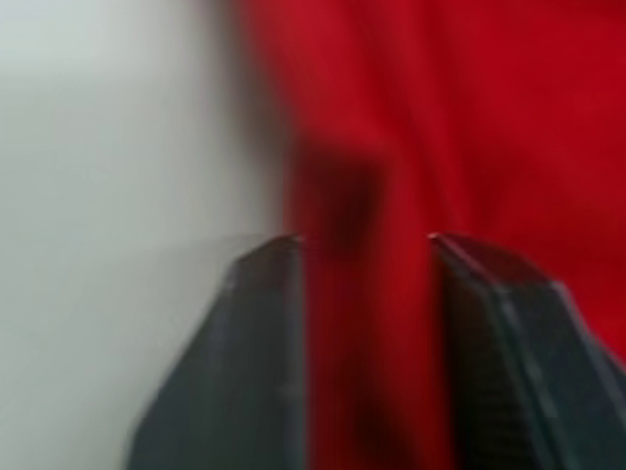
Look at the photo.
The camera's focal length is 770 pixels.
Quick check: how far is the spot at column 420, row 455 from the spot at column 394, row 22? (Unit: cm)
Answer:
~6.4 cm
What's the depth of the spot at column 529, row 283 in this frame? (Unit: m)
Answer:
~0.074 m
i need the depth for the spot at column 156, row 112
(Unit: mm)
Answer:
~111 mm
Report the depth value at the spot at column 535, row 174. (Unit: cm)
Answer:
~11.4 cm
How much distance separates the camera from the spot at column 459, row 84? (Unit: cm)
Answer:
~11.9 cm
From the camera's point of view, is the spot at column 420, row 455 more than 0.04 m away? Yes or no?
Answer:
yes
